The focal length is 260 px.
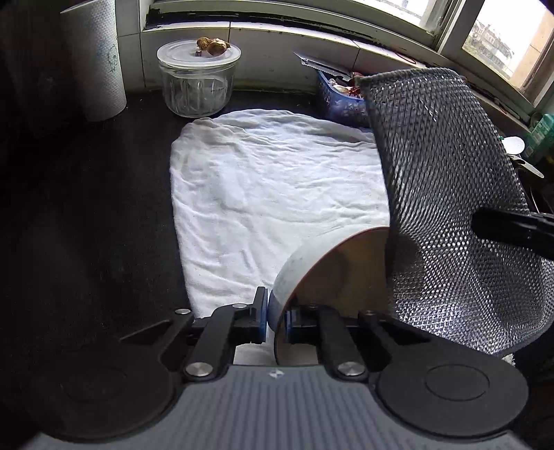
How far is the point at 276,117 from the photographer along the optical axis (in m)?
0.316

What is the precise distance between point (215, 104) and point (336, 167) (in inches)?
6.64

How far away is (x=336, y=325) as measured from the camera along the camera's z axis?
8.7 centimetres

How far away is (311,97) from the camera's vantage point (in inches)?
14.69

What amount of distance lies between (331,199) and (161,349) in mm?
230

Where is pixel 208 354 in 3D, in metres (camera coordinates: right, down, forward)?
(-0.018, 0.035, 0.065)

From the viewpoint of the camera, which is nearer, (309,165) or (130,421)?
(130,421)

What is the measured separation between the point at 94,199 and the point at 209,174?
12.5cm

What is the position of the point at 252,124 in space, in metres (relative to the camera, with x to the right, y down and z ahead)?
(-0.027, -0.133, 0.304)

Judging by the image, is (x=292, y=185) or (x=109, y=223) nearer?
(x=109, y=223)

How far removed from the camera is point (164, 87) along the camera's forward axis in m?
0.260

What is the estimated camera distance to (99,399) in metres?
0.039

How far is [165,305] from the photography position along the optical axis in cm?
18.2

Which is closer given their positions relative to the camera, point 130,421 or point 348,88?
point 130,421

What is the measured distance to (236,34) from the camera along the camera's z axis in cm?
28.4

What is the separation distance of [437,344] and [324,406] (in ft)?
0.140

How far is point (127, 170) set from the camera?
0.242m

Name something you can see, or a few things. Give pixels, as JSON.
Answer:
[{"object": "smooth bowl", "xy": [332, 267]}]
